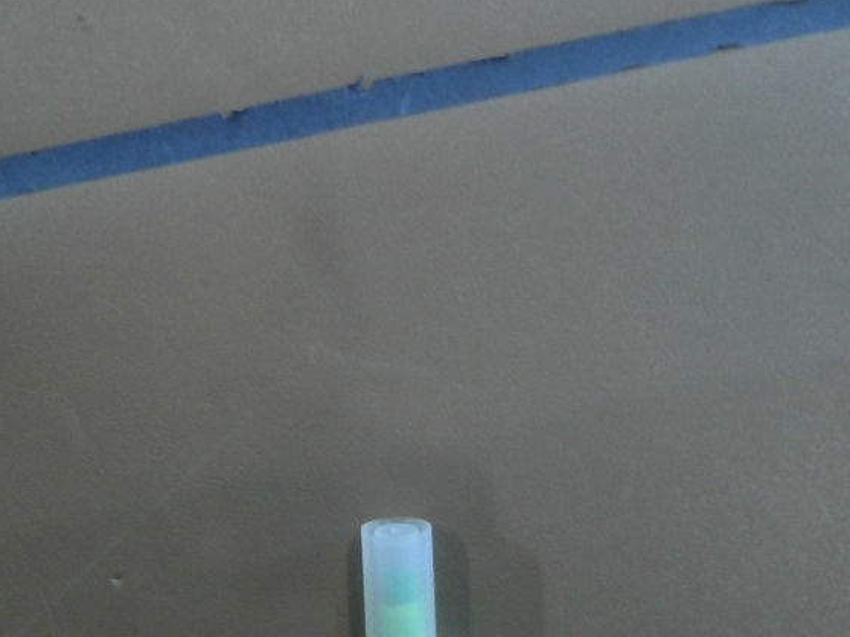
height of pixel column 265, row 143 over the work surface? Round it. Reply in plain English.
Relative to the work surface, the height of pixel column 265, row 143 is 0 centimetres.

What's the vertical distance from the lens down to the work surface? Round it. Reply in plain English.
The camera is 17 centimetres above the work surface.

